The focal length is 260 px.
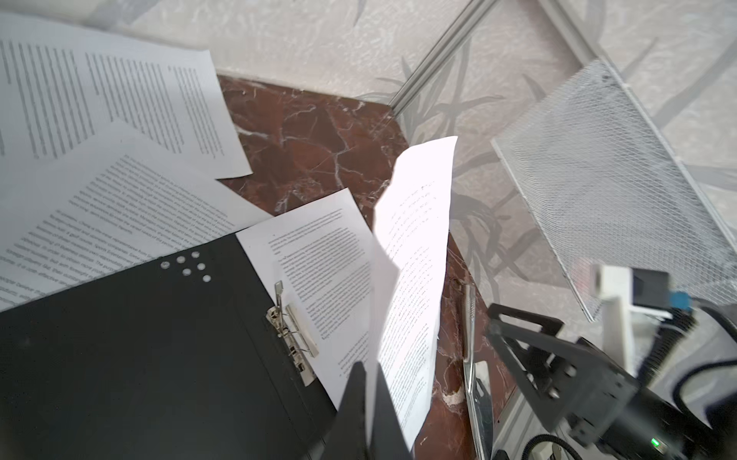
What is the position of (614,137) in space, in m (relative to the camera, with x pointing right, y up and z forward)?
(0.414, 0.144, 0.432)

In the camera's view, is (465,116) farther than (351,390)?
Yes

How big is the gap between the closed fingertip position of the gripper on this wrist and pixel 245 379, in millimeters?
257

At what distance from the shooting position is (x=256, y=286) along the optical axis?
13.01 inches

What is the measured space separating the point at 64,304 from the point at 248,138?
0.277 meters

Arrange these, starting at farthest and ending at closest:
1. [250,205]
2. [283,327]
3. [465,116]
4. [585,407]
[465,116]
[250,205]
[283,327]
[585,407]

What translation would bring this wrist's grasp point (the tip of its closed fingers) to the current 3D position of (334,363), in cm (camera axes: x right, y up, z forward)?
(-4.3, -11.9, 25.4)

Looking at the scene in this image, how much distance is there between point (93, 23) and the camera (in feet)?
1.085

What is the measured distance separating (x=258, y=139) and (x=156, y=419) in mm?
351

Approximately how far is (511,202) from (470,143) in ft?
0.537

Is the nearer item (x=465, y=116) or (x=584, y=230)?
(x=584, y=230)

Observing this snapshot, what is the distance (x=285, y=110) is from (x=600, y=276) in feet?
1.644

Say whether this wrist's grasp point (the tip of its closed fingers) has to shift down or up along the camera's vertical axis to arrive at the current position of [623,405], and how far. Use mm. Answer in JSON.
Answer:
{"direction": "down", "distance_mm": 72}

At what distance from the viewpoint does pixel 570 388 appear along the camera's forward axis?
0.643 ft

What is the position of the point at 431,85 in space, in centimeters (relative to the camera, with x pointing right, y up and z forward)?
(16.8, 35.1, 67.4)

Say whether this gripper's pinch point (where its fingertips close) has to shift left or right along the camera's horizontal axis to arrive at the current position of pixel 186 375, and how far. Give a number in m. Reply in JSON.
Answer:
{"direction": "left", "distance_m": 0.181}

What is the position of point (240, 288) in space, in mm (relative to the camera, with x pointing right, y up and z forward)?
(-156, -68, 319)

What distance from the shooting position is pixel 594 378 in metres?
0.189

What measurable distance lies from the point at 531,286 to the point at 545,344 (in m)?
0.440

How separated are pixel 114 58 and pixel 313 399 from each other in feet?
1.578

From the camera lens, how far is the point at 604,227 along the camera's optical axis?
18.14 inches

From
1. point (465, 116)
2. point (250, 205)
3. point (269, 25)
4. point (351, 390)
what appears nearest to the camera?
point (351, 390)

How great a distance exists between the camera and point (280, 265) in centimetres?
35.6

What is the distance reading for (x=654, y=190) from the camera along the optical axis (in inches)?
16.29

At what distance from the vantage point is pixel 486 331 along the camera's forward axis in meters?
0.238

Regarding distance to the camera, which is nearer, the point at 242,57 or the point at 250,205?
the point at 250,205

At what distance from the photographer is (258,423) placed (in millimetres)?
279
